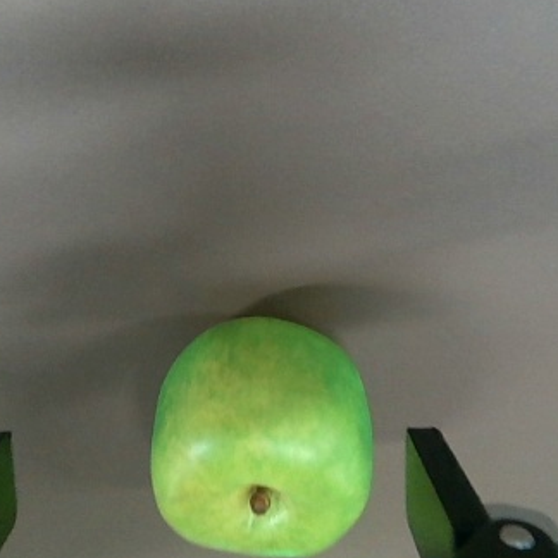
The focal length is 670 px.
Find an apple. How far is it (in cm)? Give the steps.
Pixel: (260, 458)
Edges: (261, 317), (261, 557)
Size in the image = 557 − 317 = 240 px
True size ≈ 8.2 cm
Depth = focal length × true size / size in the image = 670 × 8.2 / 240 = 22.9 cm
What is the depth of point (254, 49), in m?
0.22
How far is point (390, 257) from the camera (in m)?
0.25
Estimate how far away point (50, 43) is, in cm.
22.0
